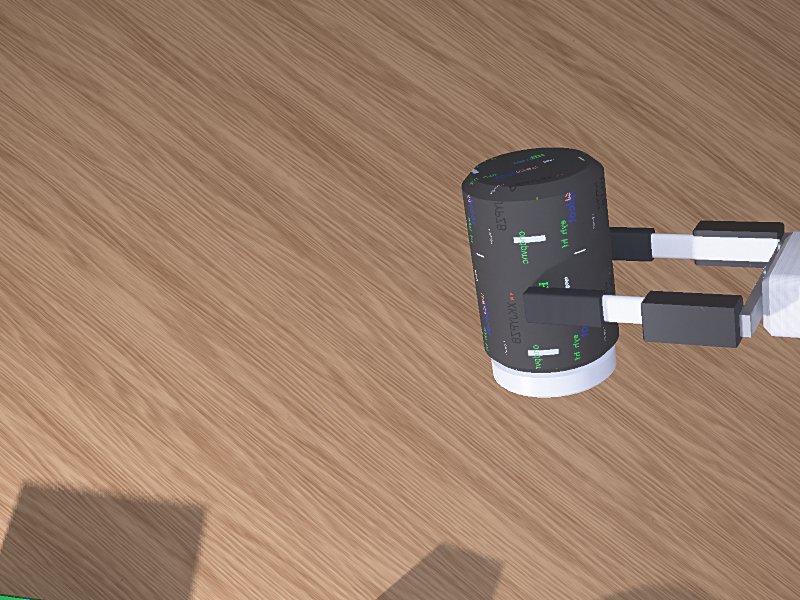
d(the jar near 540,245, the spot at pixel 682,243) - 95 millimetres
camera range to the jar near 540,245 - 626 millimetres
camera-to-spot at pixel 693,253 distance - 670 millimetres
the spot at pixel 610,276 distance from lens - 656 millimetres
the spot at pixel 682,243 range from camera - 671 millimetres
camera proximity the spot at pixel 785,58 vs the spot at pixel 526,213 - the spot at pixel 526,213
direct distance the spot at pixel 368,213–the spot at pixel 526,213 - 382 millimetres
